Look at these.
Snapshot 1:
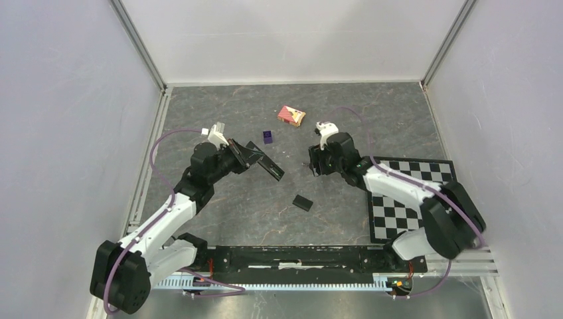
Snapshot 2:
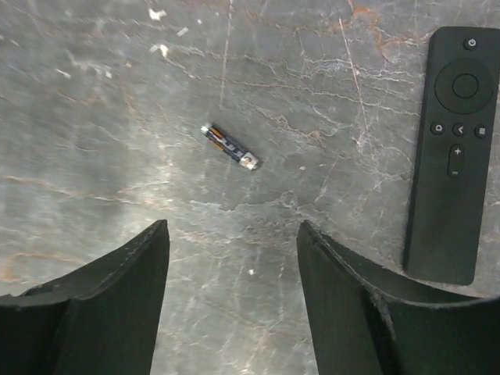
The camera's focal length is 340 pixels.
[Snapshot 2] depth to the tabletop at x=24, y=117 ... 241mm
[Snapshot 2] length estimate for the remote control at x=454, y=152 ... 149mm
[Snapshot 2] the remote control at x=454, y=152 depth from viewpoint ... 195mm
